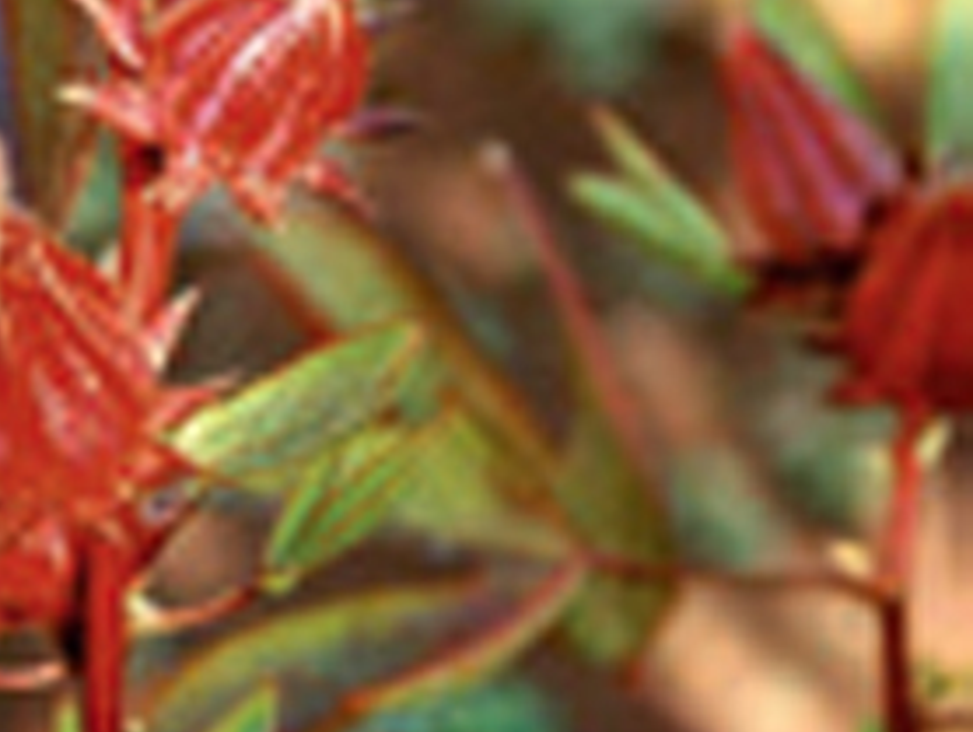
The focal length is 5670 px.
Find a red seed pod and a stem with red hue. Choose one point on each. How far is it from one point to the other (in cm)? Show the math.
Red seed pod: at (36, 432), depth ≈ 62.0 cm
Stem with red hue: at (99, 660), depth ≈ 65.4 cm
Offset across the image ≈ 2.8 cm
Depth offset = 65.4 - 62.0 = 3.4 cm
Straight-line distance = sqrt(offset across the image^2 + depth offset^2) = sqrt(2.8^2 + 3.4^2) = 4.4 cm
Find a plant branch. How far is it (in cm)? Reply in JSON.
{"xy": [894, 716], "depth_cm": 72.5}
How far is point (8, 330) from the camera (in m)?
0.61
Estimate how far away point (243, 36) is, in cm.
61.8
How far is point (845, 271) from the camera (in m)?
0.75
